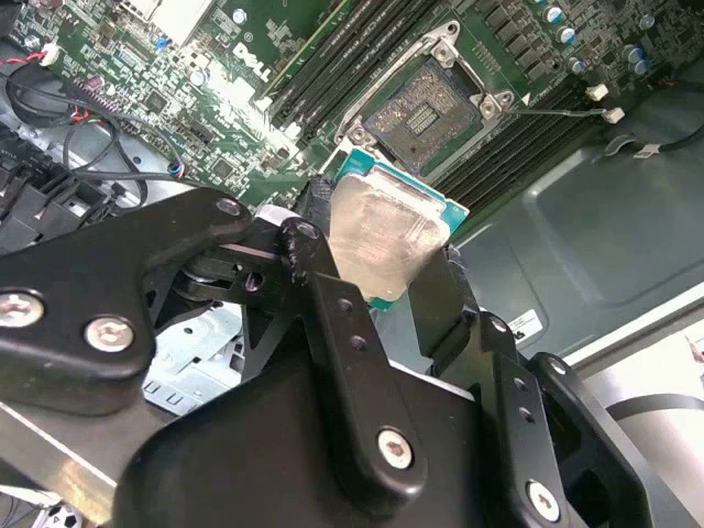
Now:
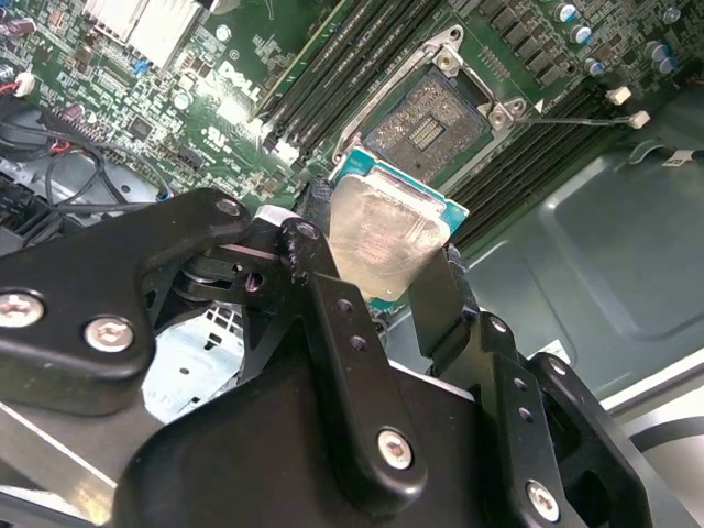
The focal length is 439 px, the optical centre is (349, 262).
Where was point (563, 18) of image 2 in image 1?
[550, 19]
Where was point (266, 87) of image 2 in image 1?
[277, 69]
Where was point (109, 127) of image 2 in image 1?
[126, 99]
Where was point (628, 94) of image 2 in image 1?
[606, 91]
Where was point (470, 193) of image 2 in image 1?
[460, 177]
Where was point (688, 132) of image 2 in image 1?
[657, 128]
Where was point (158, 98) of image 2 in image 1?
[175, 74]
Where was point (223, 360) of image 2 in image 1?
[225, 321]
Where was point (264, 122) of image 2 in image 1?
[273, 101]
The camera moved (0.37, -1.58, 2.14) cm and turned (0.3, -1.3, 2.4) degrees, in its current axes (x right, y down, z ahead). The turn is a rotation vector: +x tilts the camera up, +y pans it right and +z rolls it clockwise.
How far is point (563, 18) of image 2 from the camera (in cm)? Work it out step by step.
In image 1: (550, 19)
Lens distortion: small
Corrected for the turn = (550, 19) rotated by (-0.3, 1.3, -2.4) degrees = (551, 11)
Shift in x = 551 − 563 = -12 px
Pixels from centre = 551 − 349 = 202 px
Depth = (focal length × move right − pixels from centre × move ahead) / shift = (439 × 0.37 − 202 × 2.14) / (-12) = (162.43 − 432.28) / (-12) = -269.85 / (-12) = 22.5 cm
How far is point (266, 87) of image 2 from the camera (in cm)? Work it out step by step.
In image 1: (277, 69)
Lens distortion: small
Corrected for the turn = (277, 69) rotated by (-0.3, 1.3, -2.4) degrees = (279, 75)
Shift in x = 279 − 266 = 13 px
Pixels from centre = 279 − 349 = -70 px
Depth = (focal length × move right − pixels from centre × move ahead) / shift = (439 × 0.37 − (-70) × 2.14) / 13 = (162.43 − (-149.8)) / 13 = 312.23 / 13 = 24.0 cm
